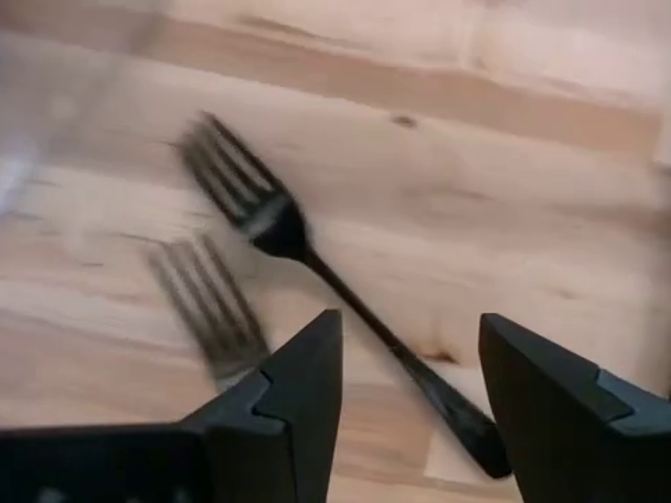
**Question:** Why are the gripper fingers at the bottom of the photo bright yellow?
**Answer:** They aren't yellow; they're black.

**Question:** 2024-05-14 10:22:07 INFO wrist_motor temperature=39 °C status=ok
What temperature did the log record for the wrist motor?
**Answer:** 39 °C

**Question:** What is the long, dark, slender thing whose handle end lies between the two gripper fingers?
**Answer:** A fork

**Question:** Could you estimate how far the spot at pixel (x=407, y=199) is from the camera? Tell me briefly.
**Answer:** 165 mm or so.

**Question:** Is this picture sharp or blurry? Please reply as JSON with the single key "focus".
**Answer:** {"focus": "blurry"}

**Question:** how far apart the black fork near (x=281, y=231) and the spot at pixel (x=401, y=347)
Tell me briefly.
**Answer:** Estimated: 62 mm.

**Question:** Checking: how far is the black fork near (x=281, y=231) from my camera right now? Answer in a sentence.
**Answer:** That's 169 mm.

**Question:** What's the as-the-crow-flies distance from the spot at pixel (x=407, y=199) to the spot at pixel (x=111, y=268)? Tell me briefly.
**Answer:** Looks like 113 mm.

